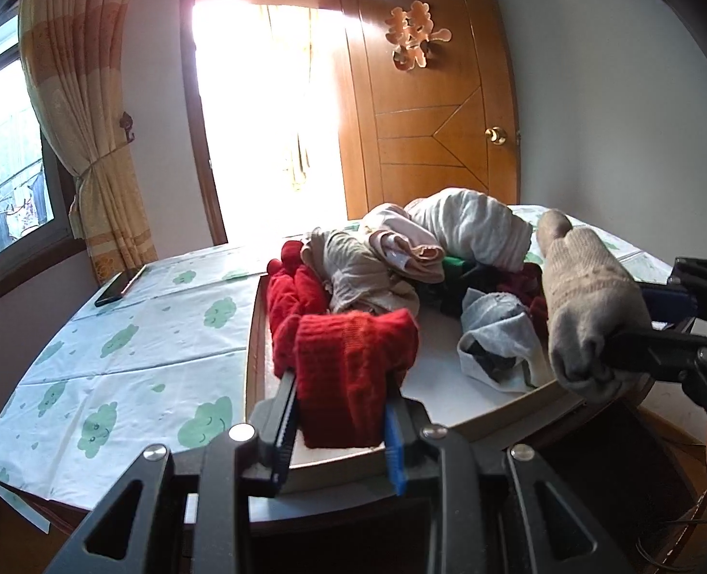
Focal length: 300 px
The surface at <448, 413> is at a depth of 17.7 cm.
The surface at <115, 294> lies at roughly 42.6 cm from the camera.
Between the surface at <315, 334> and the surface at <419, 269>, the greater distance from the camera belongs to the surface at <419, 269>.
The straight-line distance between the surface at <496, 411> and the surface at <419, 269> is 14.3 cm.
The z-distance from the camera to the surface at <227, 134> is 220.4 cm.
